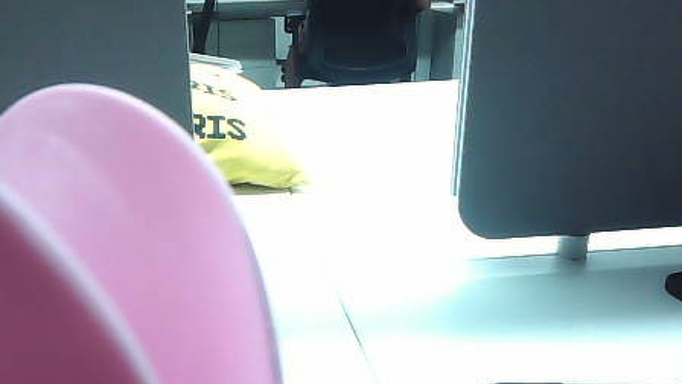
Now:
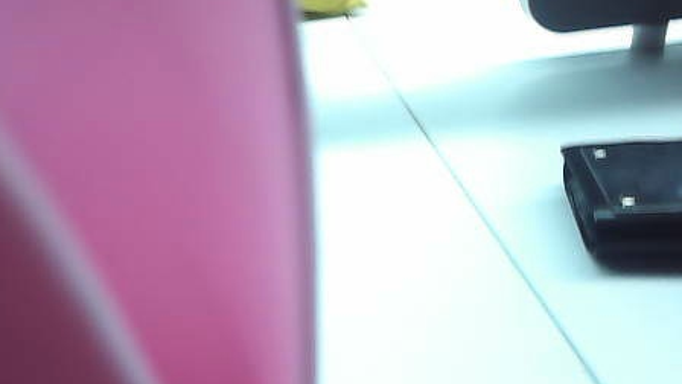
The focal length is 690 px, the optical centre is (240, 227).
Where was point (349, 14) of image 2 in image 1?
[292, 190]
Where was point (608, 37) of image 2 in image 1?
[535, 244]
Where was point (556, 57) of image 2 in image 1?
[488, 259]
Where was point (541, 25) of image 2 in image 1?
[471, 231]
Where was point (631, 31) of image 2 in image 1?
[556, 240]
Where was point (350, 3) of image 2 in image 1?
[294, 181]
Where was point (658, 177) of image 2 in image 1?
out of view
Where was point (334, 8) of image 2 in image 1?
[278, 183]
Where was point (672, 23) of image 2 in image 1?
[594, 235]
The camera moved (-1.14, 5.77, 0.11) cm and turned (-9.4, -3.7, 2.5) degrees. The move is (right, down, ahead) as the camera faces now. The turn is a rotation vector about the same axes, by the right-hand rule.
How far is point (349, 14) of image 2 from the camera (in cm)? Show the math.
In image 1: (292, 190)
Lens distortion: small
Corrected for the turn = (292, 190) rotated by (9.4, 3.7, -2.5) degrees = (335, 70)
Parallax in y = 70 − 14 = 56 px
Pixels from centre = 70 − 227 = -157 px
Depth = (focal length × move down − pixels from centre × move ahead) ÷ parallax = (690 × 5.77 − (-157) × 0.11) ÷ 56 = (3981.3 − (-17.27)) ÷ 56 = 3998.57 ÷ 56 = 71.4 cm
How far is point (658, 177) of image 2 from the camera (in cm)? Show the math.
In image 1: out of view, so can't triangulate
Depth ≈ 31.8 cm
